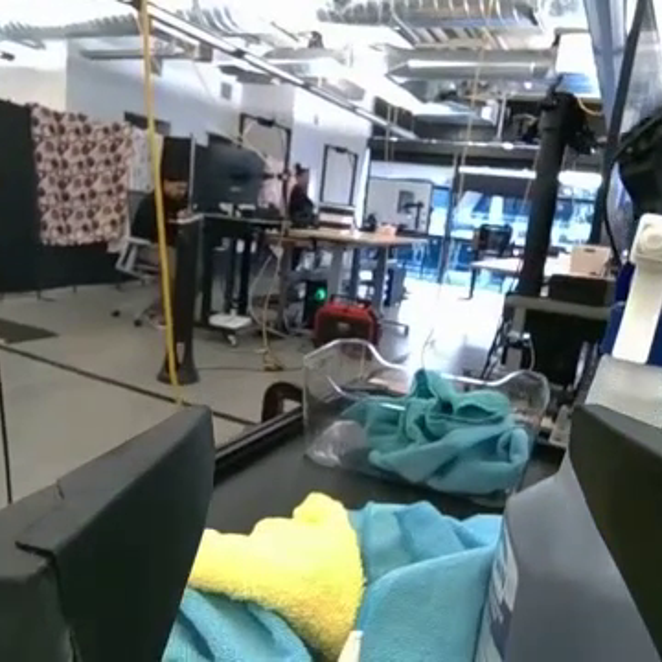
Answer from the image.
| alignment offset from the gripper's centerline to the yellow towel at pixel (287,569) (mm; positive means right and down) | [-37, 178] |
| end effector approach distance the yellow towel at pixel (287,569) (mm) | 170 |
